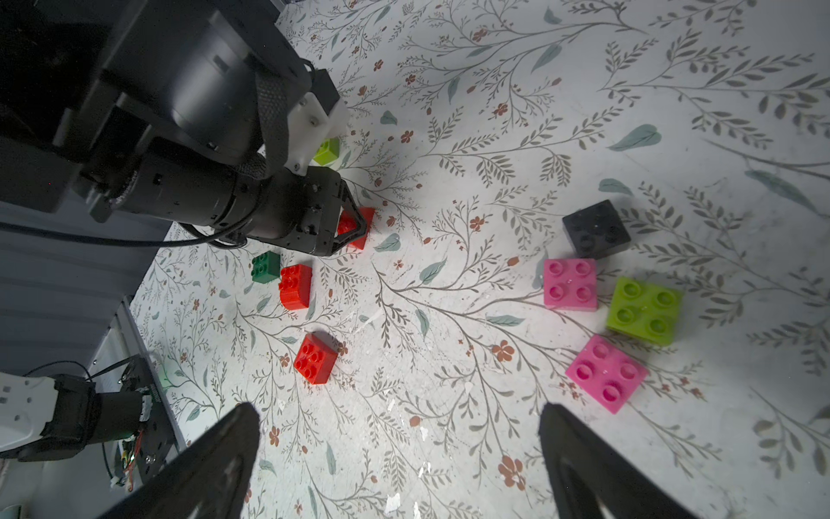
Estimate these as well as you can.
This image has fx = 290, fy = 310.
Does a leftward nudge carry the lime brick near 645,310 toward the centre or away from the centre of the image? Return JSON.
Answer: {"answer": "toward the centre"}
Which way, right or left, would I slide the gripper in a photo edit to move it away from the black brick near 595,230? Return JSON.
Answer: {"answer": "left"}
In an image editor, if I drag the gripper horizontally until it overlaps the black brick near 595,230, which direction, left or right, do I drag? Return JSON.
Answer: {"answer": "right"}
